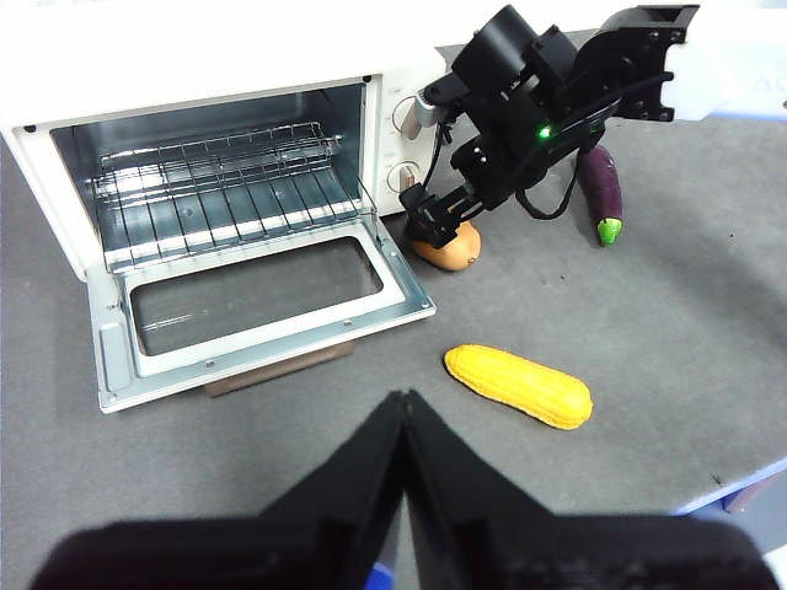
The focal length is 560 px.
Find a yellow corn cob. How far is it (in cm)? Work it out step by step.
Pixel: (547, 393)
Endpoints: (445, 354), (590, 412)
Apparent size = √((590 − 445)² + (412 − 354)²) = 156 px
Physical size ≈ 13.5 cm
Distance = focal length × physical size ÷ apparent size = 560 × 13.5 ÷ 156 = 48.5 cm
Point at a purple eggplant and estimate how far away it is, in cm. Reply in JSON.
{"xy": [597, 171], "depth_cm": 69.3}
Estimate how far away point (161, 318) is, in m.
0.544
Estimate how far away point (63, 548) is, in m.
0.055
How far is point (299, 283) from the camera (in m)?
0.586
